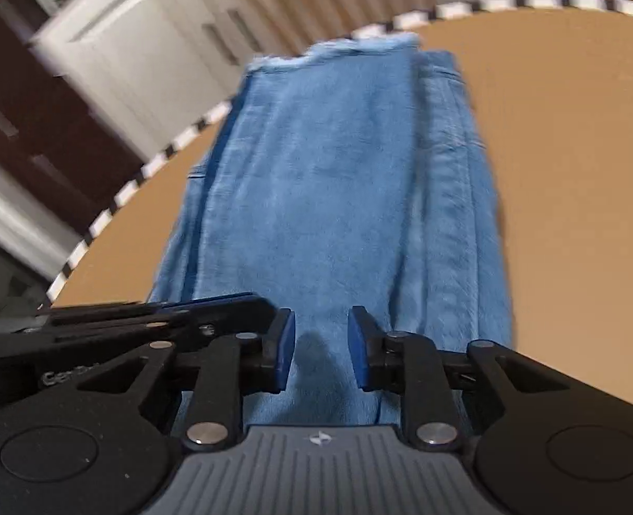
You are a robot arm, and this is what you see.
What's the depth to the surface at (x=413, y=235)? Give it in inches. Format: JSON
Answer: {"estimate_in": 7}
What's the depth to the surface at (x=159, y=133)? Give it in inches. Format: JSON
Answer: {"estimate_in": 42}
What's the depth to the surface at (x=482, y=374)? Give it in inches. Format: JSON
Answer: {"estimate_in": 3}
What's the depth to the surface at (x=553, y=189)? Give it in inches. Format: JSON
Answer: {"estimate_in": 7}
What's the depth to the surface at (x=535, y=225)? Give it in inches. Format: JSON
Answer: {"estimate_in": 7}
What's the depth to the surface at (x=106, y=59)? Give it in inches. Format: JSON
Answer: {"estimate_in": 33}
